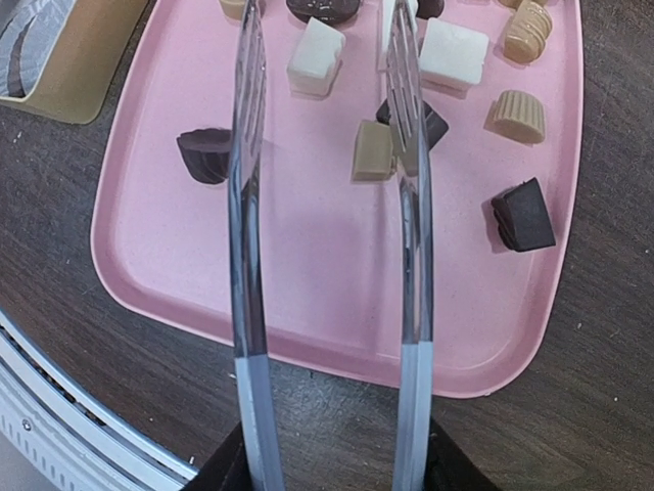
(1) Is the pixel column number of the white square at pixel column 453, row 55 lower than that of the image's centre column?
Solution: no
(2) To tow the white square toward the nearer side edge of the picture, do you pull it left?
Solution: no
